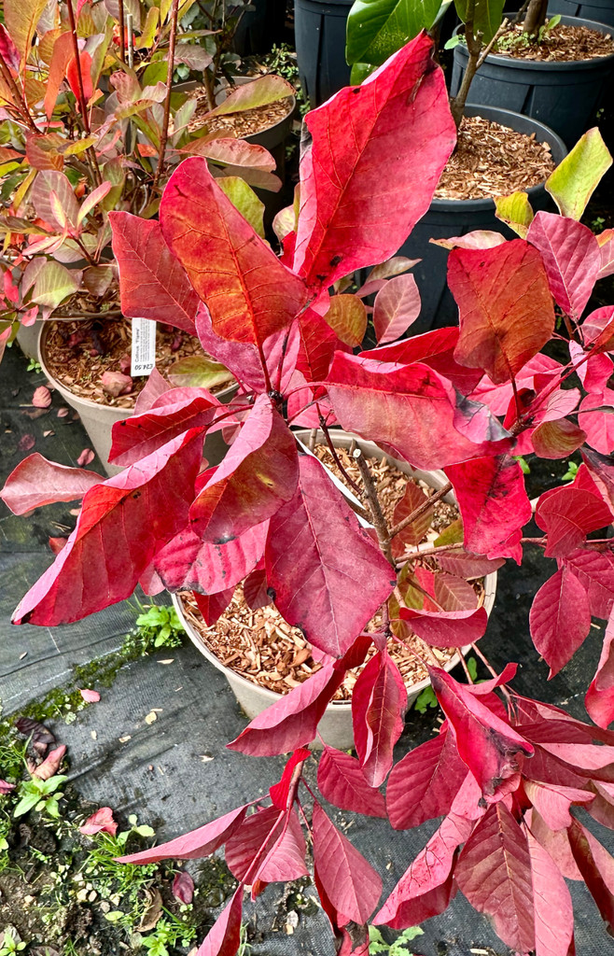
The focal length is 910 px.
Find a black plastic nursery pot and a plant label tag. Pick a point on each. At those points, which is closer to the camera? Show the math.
Black plastic nursery pot: at (465, 223), depth ≈ 123.5 cm
Plant label tag: at (142, 346), depth ≈ 95.9 cm
Compare the depths: 95.9 < 123.5
Closer to the camera: plant label tag
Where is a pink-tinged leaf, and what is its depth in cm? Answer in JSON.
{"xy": [355, 173], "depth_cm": 48.0}
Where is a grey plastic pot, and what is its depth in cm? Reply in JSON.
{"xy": [336, 710], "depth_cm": 84.9}
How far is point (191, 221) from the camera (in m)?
0.468
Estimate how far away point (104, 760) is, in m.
1.021
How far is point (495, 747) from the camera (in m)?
0.528
